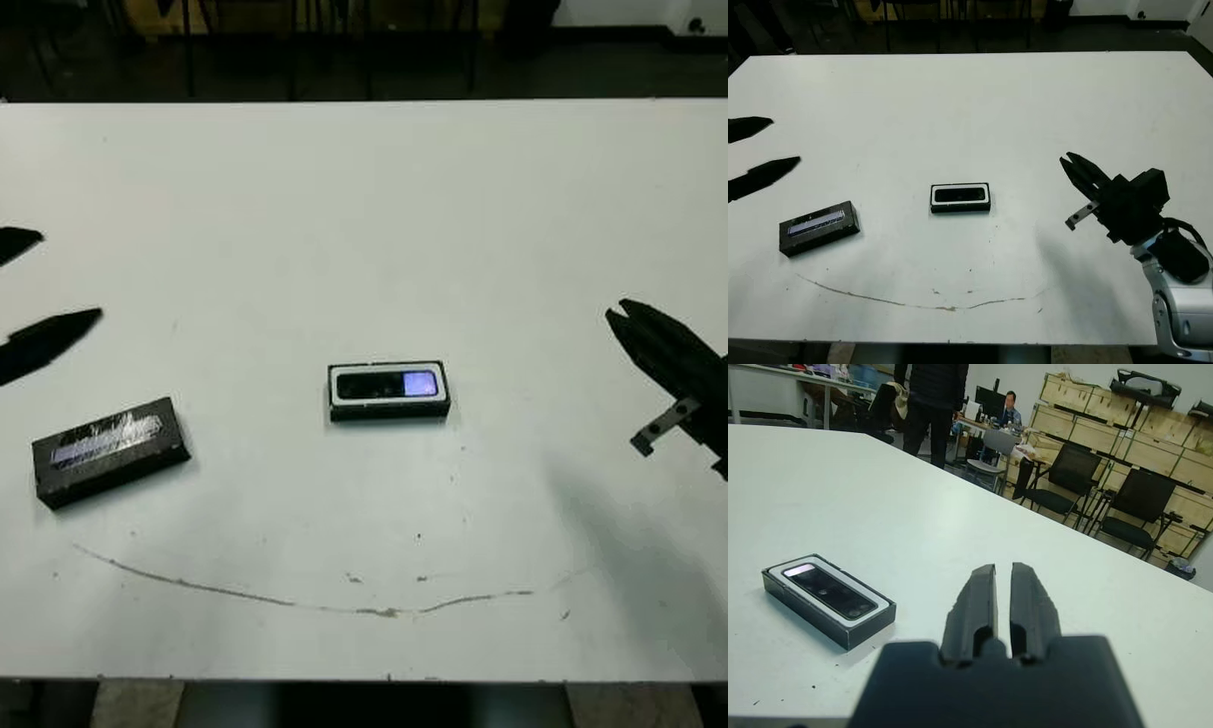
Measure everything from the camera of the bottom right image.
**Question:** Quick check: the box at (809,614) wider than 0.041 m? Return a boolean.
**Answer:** True

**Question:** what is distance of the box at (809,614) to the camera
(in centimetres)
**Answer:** 21.0

